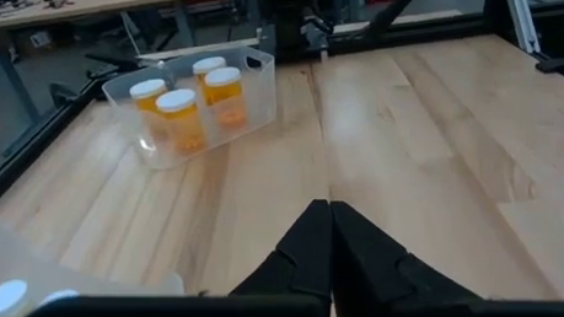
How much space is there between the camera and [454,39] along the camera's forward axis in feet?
2.198

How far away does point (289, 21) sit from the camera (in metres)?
0.686

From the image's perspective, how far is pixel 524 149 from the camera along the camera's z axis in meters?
0.391

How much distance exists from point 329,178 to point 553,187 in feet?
0.665

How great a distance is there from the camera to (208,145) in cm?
49.1

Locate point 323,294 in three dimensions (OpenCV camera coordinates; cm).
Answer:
(0.6, 2.1, 6.1)

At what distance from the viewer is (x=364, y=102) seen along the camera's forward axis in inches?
21.11

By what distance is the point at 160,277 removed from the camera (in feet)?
1.068

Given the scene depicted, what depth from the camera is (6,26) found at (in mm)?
2219

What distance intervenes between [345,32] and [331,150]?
36.3cm

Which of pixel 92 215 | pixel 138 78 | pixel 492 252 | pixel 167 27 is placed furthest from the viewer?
pixel 167 27

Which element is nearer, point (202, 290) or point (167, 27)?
point (202, 290)

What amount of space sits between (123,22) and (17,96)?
37.91 inches

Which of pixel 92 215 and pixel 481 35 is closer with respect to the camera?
pixel 92 215

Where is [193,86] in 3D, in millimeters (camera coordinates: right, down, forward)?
(-130, -106, 593)

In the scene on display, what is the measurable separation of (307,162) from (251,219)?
0.101m

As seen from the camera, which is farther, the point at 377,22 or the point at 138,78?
the point at 377,22

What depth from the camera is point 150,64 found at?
0.676 meters

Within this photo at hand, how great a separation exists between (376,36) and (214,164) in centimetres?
40.3

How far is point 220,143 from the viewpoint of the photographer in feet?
1.635

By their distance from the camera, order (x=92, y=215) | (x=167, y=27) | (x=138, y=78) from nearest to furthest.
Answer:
(x=92, y=215)
(x=138, y=78)
(x=167, y=27)

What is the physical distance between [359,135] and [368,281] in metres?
0.410

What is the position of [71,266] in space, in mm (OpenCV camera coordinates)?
(-183, 94, 354)
